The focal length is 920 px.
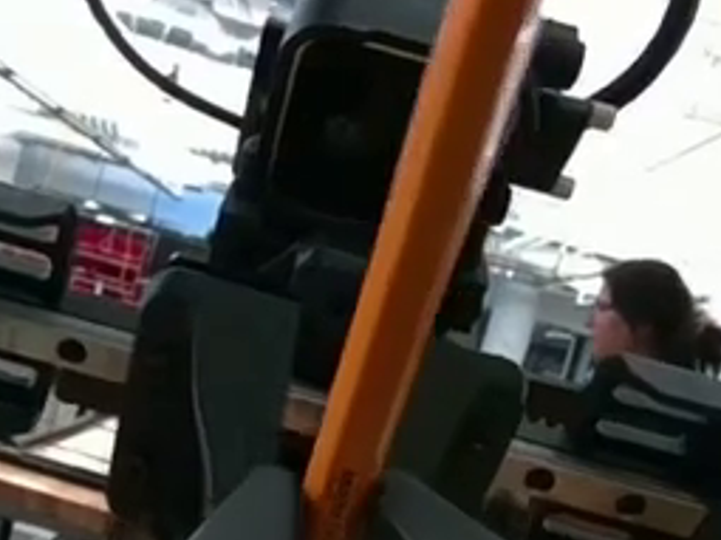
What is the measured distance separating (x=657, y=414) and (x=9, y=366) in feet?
0.424

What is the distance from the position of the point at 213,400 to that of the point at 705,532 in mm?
99

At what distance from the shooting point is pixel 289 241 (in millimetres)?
191

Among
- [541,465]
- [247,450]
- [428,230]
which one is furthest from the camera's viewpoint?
[541,465]

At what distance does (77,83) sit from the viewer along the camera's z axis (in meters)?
5.432

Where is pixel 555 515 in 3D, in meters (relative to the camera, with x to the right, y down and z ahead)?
(0.039, 0.050, 0.186)

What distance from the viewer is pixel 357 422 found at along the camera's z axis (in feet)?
0.319

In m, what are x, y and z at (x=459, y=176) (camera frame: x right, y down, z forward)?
(0.009, -0.008, 0.087)

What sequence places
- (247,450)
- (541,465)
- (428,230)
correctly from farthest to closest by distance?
(541,465)
(247,450)
(428,230)

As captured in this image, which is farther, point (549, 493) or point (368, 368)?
point (549, 493)

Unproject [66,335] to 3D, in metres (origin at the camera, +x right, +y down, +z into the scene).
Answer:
(-0.059, 0.013, 0.178)

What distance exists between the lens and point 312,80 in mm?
187

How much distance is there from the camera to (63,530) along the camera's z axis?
1.722 meters

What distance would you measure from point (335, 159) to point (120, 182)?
553.9 cm

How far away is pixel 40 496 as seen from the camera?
5.645 feet

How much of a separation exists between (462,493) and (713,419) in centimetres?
5.4

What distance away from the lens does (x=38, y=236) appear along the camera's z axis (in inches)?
6.99

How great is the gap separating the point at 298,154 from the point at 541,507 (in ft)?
0.286

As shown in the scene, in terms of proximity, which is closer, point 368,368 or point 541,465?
point 368,368

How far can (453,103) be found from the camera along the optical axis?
0.279ft

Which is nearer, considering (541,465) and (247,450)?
(247,450)

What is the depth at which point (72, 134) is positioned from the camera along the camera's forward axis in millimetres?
5457
